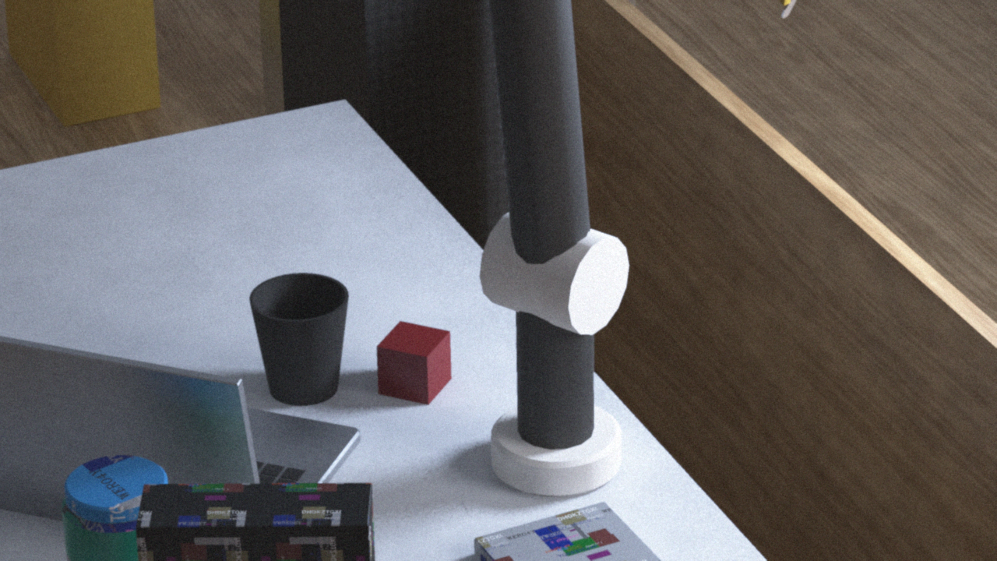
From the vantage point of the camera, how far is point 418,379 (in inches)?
122.68

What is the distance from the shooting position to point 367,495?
260.2cm

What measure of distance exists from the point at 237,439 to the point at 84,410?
0.136 metres

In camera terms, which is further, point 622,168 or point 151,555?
point 622,168

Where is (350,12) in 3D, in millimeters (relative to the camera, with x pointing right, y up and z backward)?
(-157, 286, -3773)

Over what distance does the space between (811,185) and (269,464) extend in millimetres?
547

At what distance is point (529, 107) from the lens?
281.7 centimetres

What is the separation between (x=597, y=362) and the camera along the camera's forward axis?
372.3 cm

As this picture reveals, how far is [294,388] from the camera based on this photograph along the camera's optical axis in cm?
311.6

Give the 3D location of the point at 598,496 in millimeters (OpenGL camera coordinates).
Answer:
(84, -182, -2989)

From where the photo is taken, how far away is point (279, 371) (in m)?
3.110

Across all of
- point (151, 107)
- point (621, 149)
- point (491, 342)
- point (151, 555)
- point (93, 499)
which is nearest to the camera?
point (151, 555)

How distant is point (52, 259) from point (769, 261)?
68.3 cm

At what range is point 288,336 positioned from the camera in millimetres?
3082

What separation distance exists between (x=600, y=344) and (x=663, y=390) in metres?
0.151

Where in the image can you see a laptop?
(145, 421)

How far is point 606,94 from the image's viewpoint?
3545mm

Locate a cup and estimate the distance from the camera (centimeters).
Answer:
(301,335), 308.0 centimeters

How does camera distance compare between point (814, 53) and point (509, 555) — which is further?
point (814, 53)
